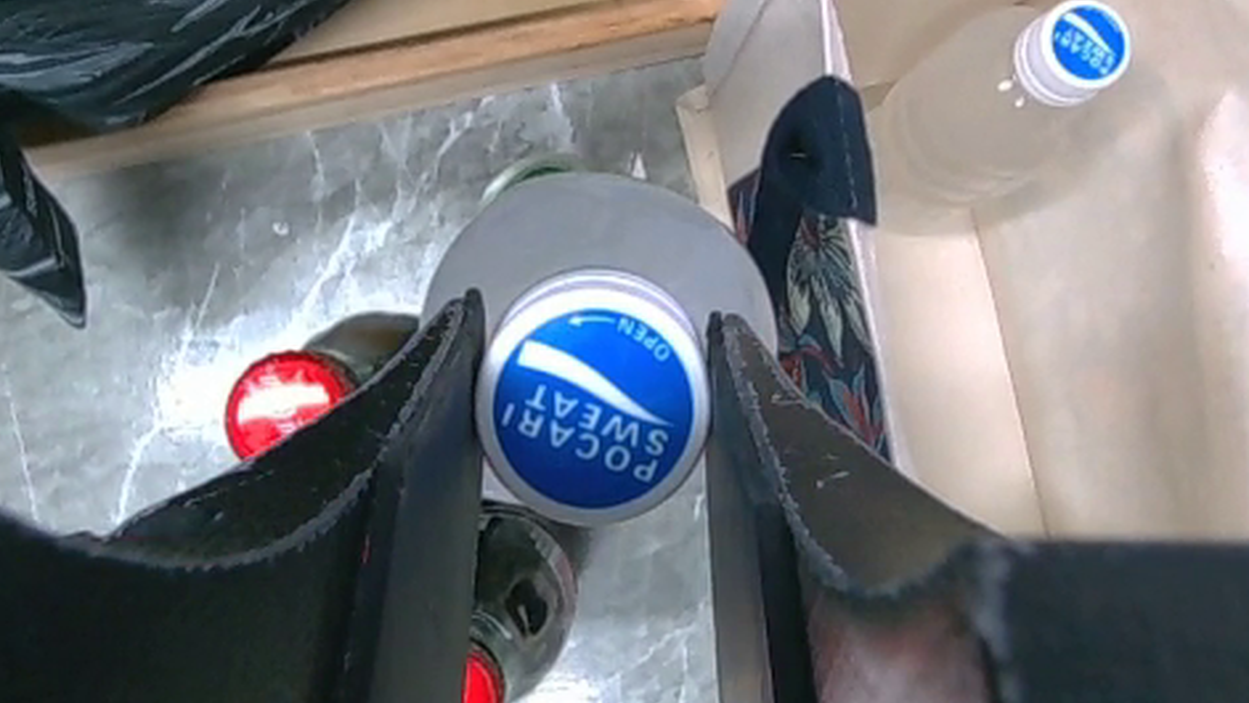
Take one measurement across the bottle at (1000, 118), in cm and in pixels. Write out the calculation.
Physical size ≈ 5.7 cm
Endpoints: (942, 45), (1038, 166)
Size in the image = √((1038 - 942)² + (166 - 45)²) = 154 px
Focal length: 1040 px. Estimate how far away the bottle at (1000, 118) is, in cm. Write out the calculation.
Depth = focal length × physical size / size in the image = 1040 × 5.7 / 154 = 38.5 cm
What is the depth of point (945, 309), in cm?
52.1
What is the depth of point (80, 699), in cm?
3.0
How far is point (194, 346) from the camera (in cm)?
49.7
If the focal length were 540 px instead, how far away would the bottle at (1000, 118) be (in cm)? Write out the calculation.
Depth = focal length × physical size / size in the image = 540 × 5.7 / 154 = 20.0 cm
